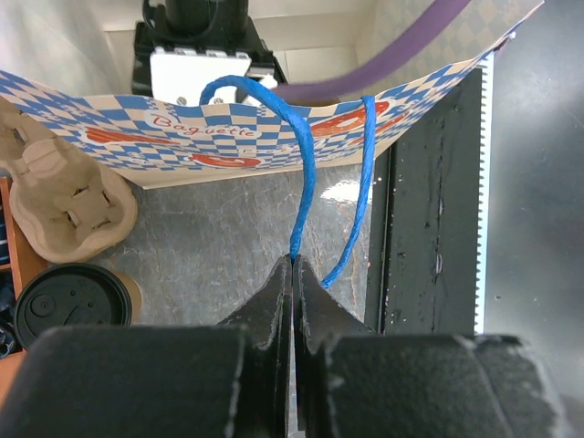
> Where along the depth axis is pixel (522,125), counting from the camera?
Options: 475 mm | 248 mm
475 mm
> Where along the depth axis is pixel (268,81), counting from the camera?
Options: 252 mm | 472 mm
252 mm
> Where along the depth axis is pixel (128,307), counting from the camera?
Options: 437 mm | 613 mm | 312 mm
312 mm
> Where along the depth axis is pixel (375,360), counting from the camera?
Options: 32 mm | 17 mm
32 mm
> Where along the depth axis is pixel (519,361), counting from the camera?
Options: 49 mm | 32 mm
32 mm
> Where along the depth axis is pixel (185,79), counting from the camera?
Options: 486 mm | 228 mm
228 mm
